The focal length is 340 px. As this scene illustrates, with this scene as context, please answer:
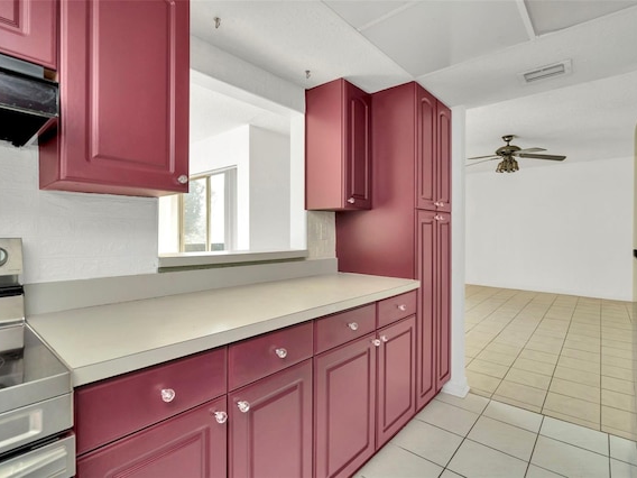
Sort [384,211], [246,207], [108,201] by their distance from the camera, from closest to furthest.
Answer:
[108,201] < [384,211] < [246,207]

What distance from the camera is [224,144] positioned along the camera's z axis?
3891mm

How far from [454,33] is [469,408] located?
90.2 inches

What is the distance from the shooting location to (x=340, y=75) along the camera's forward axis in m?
2.08

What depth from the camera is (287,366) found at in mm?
1251

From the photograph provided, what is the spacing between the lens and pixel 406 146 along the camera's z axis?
7.19 ft

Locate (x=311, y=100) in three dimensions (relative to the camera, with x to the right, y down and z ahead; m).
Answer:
(-0.05, -0.93, 2.28)

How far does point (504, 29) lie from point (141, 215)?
1.88m

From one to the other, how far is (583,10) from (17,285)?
2.46 metres

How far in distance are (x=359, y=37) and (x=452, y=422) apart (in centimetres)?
230

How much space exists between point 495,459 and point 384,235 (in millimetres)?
1400

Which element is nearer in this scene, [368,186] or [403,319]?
[403,319]

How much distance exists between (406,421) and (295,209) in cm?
153

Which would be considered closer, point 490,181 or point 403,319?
point 403,319

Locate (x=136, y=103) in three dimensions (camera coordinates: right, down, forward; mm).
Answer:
(-612, -455, 1155)

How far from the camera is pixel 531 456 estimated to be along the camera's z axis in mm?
1813

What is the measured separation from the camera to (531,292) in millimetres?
6286

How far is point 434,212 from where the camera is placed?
236 centimetres

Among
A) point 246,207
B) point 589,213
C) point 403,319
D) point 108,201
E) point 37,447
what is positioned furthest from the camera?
point 589,213

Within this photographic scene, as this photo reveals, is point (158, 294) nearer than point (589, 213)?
Yes

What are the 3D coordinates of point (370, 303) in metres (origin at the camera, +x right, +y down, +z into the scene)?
(0.26, 0.32, 1.69)

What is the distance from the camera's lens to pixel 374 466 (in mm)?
1725

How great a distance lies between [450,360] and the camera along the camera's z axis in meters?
2.53
